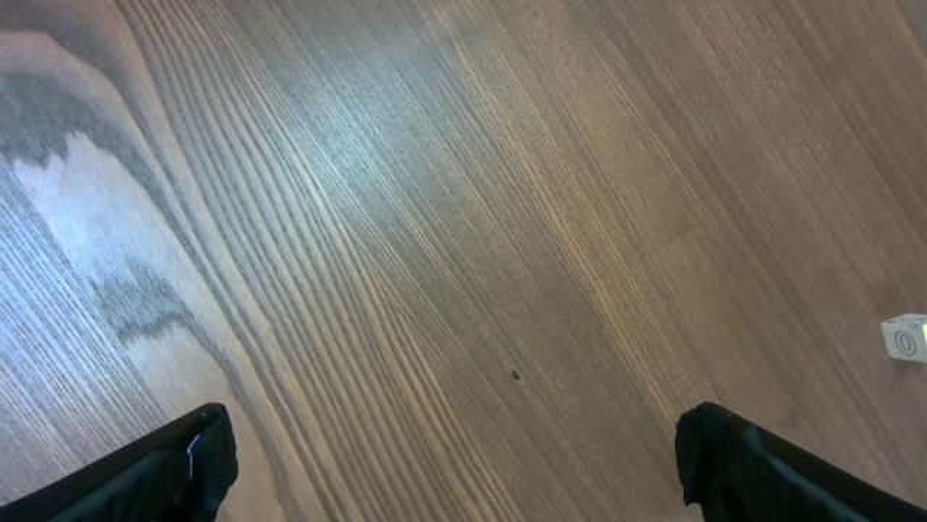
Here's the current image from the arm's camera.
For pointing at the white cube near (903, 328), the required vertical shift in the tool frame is down.
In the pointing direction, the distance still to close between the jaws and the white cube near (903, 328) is 23.4 cm.
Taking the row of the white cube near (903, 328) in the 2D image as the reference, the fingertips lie below it.
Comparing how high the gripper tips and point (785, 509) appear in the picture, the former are higher.
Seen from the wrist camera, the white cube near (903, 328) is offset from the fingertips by 34.4 cm right.
